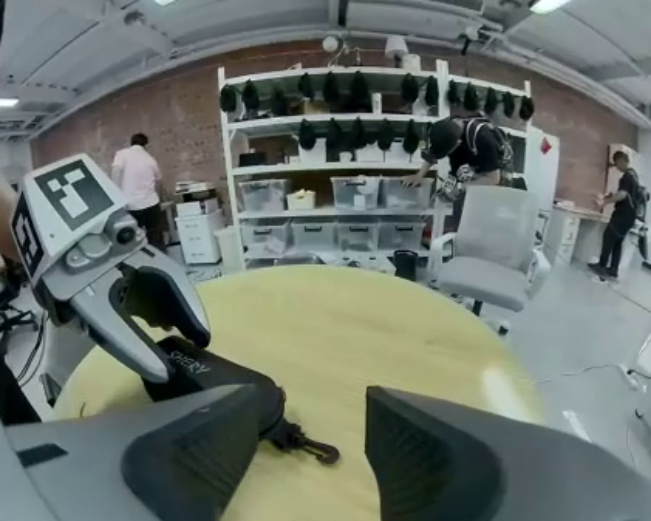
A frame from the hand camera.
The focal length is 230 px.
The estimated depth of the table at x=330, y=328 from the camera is 0.32 metres.
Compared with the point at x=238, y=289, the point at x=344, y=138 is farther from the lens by 1.57 metres.
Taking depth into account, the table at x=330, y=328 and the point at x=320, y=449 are 0.17 metres apart.
